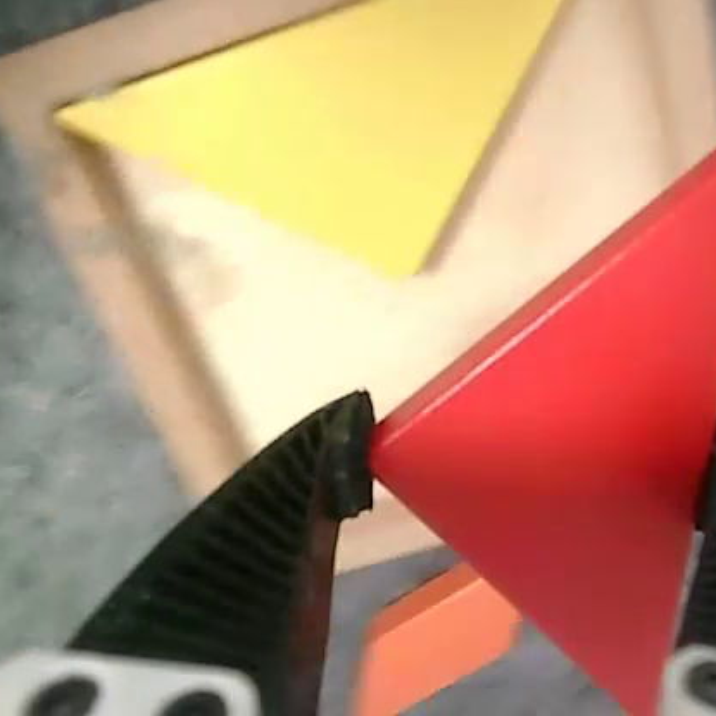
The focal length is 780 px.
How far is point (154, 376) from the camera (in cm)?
15.5
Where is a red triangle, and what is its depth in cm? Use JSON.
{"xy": [551, 452], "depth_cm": 11.2}
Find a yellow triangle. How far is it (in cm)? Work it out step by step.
Pixel: (344, 125)
Edges: (324, 14), (416, 269)
Apparent size = sqrt((416 - 324)**2 + (269 - 14)**2) = 271 px
True size ~ 4.8 cm
Depth = focal length * true size / apparent size = 780 * 4.8 / 271 = 13.8 cm
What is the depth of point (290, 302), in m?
0.16
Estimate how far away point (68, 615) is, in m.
0.19
